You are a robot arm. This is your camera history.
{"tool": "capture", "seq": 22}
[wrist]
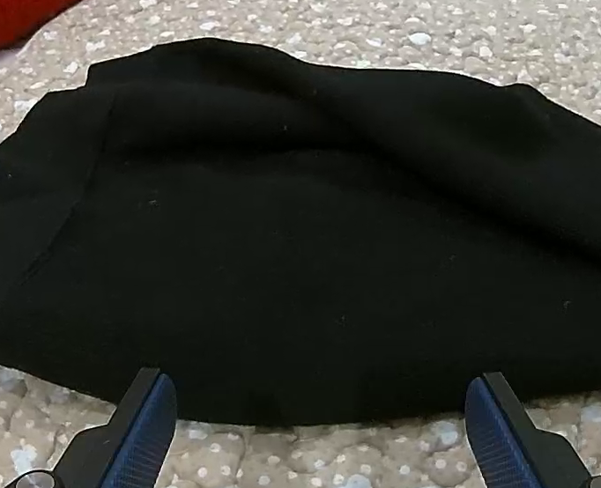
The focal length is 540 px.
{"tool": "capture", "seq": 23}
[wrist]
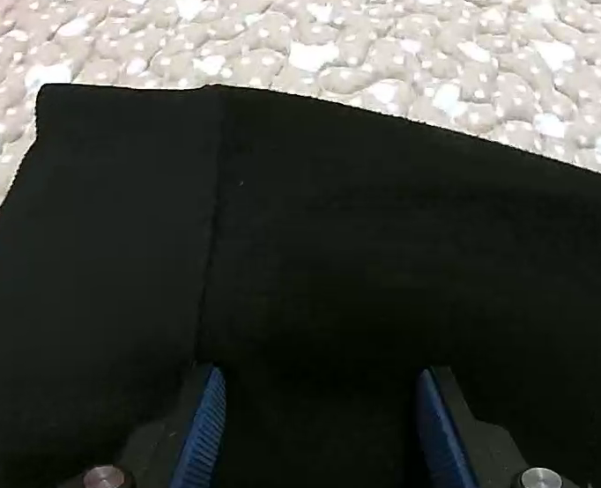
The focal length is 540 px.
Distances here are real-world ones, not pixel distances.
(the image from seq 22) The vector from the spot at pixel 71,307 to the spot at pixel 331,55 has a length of 10 inches.
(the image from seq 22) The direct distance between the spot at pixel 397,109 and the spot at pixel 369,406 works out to 5 inches.
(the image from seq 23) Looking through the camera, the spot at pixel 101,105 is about 6 inches away.
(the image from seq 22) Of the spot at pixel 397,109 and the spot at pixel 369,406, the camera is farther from the spot at pixel 397,109.
